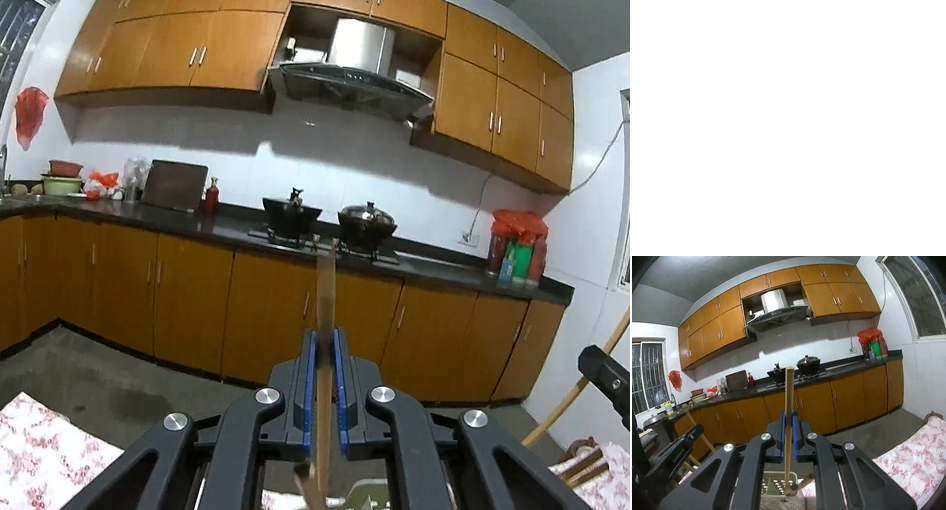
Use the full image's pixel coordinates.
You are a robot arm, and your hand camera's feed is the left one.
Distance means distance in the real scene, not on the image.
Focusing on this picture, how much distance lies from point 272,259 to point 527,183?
1.79 meters

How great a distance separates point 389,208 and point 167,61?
62.91 inches

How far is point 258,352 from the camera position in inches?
51.87

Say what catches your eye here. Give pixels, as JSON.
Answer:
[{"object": "stick", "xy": [326, 286]}]

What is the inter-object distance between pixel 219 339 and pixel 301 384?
1345 millimetres

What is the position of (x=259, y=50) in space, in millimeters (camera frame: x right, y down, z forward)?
(-294, -1062, 1261)

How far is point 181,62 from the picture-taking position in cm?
125.9

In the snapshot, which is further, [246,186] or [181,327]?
[246,186]

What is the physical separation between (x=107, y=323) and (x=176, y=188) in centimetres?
89.1

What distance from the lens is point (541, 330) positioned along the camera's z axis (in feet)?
4.39

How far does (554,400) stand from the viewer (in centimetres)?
120.6

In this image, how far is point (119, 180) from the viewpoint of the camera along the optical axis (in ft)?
5.51

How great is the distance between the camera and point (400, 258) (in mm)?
1518

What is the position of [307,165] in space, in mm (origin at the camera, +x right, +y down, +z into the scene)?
(-49, -532, 1728)

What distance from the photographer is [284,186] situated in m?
1.74

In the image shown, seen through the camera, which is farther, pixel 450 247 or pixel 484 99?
pixel 450 247

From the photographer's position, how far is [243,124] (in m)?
1.68

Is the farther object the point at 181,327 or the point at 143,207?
the point at 143,207
